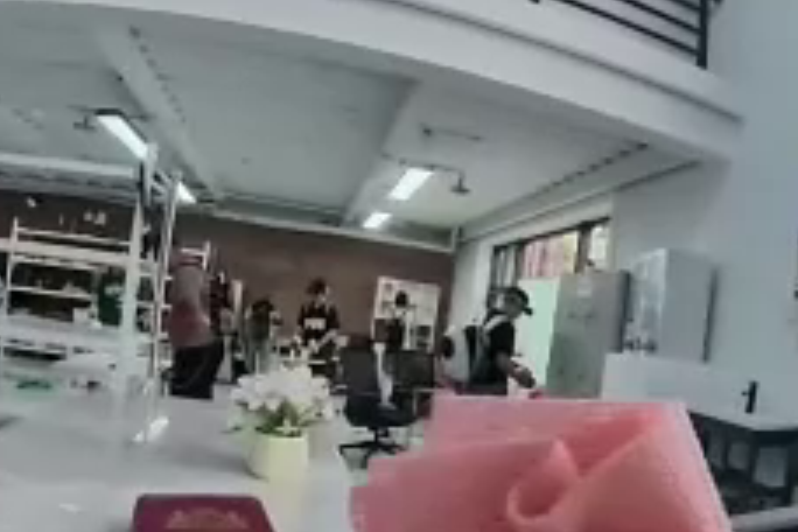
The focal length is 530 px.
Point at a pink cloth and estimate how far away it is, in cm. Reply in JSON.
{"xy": [509, 498], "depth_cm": 12.1}
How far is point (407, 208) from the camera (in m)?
5.112
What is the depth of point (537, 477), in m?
0.123
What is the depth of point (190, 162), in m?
4.736
